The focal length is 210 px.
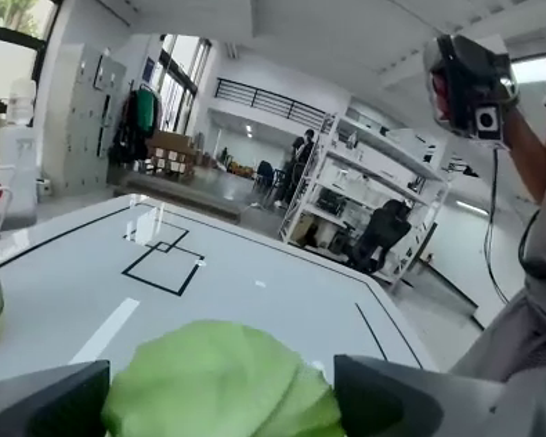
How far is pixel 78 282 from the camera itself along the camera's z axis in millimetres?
140

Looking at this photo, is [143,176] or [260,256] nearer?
[260,256]

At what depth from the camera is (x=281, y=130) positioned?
5601 millimetres

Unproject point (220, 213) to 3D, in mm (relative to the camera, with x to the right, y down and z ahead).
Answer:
(-745, -83, 2960)

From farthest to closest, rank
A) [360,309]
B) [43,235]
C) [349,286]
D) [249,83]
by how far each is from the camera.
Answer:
1. [249,83]
2. [349,286]
3. [360,309]
4. [43,235]

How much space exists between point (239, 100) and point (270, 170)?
7.016ft

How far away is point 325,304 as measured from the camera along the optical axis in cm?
28.9

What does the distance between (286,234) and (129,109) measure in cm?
302.9

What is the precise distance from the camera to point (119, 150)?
255.6 cm

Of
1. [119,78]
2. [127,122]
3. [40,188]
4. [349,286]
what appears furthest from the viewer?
[127,122]

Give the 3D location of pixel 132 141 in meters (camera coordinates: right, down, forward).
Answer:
(-2.190, -1.363, 2.888)

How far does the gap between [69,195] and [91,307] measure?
9.387 ft

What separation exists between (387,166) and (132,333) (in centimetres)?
404.3

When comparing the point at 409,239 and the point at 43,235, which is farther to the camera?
the point at 409,239

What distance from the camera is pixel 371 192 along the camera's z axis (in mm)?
2728

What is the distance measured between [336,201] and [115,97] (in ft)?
11.324

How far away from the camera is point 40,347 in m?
0.071

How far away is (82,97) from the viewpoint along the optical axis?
5.366 ft

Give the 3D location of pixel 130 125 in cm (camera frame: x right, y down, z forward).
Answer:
(-214.1, -160.6, 278.1)

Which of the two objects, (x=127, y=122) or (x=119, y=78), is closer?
(x=119, y=78)

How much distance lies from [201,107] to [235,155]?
164.5 cm

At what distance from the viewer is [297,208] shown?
2816 millimetres

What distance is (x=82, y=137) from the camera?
1.825 metres
